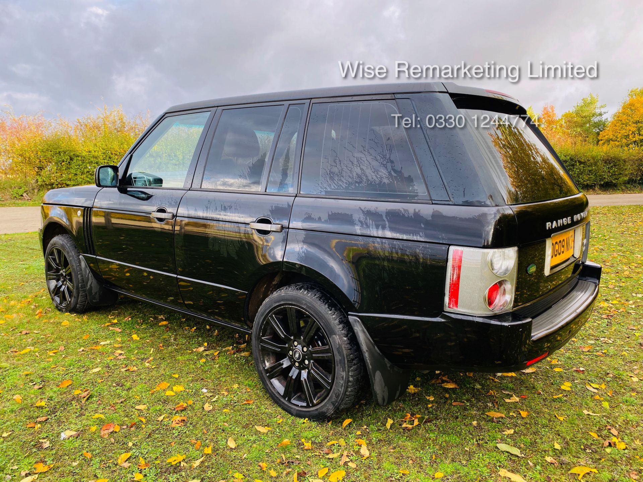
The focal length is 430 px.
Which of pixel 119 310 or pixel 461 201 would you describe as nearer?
pixel 461 201

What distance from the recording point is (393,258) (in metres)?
2.18

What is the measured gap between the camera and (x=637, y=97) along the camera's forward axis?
36.7 metres

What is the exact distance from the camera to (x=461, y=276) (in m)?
1.99

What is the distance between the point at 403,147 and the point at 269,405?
1.85m

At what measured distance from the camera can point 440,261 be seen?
2043 mm

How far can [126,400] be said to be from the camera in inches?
113

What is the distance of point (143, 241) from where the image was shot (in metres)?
3.40

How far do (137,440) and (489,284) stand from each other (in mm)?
2131

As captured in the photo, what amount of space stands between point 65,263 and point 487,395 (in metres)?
4.07

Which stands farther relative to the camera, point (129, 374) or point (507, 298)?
point (129, 374)

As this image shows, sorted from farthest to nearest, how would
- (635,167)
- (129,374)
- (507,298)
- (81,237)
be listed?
(635,167), (81,237), (129,374), (507,298)

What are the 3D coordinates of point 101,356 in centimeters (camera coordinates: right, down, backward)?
(-180, 95, -350)

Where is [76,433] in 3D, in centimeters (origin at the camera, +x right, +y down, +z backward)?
(-144, 114, -252)

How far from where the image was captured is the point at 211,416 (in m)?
2.69

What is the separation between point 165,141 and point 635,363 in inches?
166

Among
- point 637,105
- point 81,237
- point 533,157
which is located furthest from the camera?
point 637,105

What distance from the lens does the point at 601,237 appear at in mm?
8914

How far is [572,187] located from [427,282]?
1439 mm

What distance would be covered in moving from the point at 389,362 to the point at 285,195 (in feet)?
3.83

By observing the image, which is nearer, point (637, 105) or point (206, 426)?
point (206, 426)

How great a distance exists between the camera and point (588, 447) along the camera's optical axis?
2400 millimetres

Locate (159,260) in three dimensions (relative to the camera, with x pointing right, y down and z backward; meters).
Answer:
(-1.26, 0.15, -3.32)
